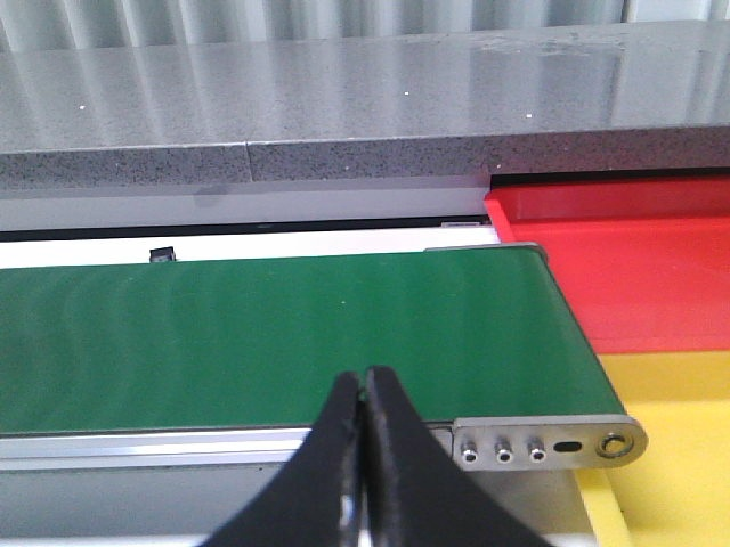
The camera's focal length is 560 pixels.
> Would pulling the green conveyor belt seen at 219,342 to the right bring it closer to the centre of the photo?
Yes.
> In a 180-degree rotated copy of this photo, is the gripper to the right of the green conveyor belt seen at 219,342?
No.
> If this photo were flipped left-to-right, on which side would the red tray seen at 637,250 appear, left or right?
Left.
